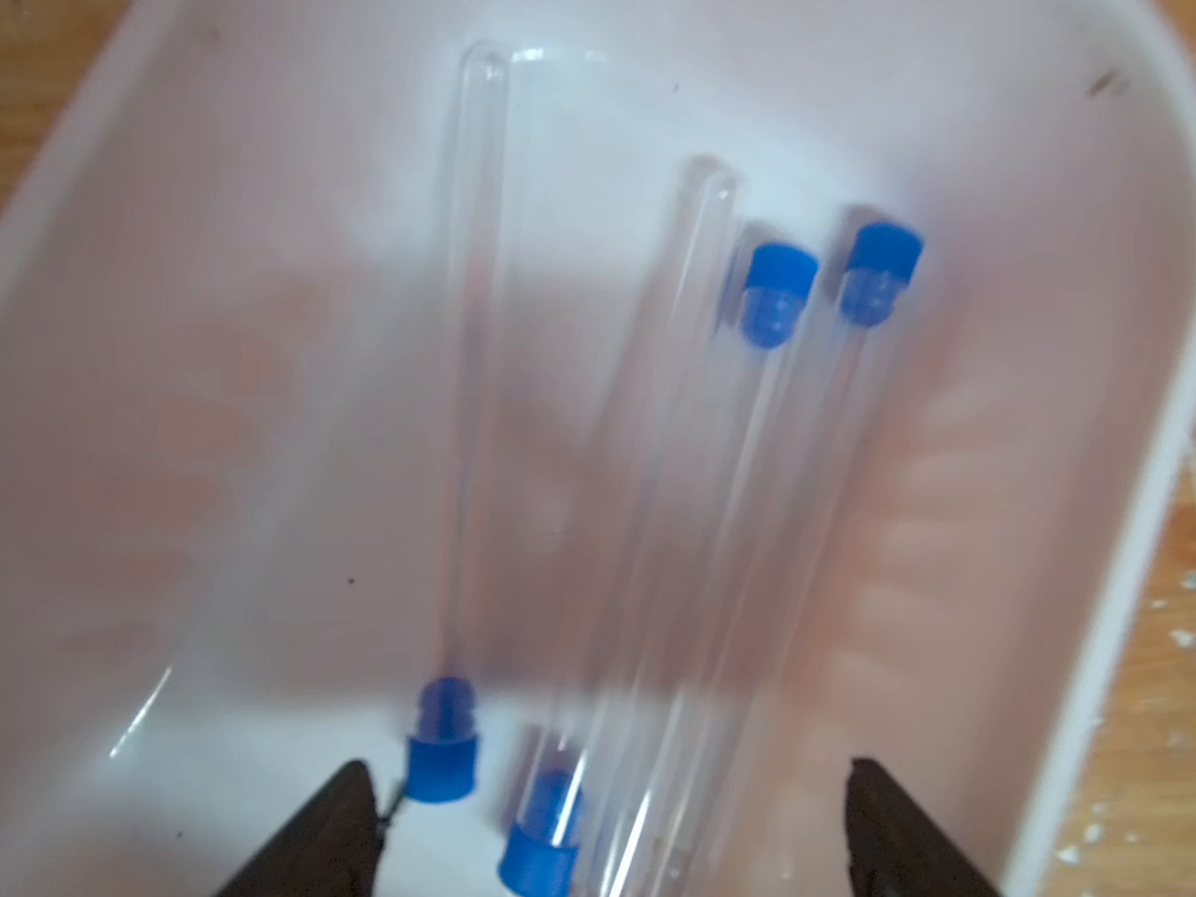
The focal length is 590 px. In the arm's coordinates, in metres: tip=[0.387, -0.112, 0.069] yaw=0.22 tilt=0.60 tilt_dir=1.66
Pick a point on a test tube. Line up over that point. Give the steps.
Test tube: at (445, 730)
Spot straight below the gripper: (599, 709)
Error right in the image ≈ -0.036 m
Error up in the image ≈ -0.003 m
Image right, in the arm's axes = (cos(yaw), sin(yaw)) = (cos(0.22), sin(0.22)) = (0.976, 0.218)
Image up, in the arm's axes = (-sin(yaw), cos(yaw)) = (-0.218, 0.976)
Move = error right × image right + error up × image up = -0.036 × (0.976, 0.218) + (-0.003) × (-0.218, 0.976) = (-0.034, -0.011) m
Target = tip + move = (0.387, -0.112) + (-0.034, -0.011) = (0.353, -0.123) m
Distance to move = √((-0.034)² + (-0.011)²) = 0.036 m
Lined up before the move (within 0.02 m)? 0.036 ≥ 0.02, so no
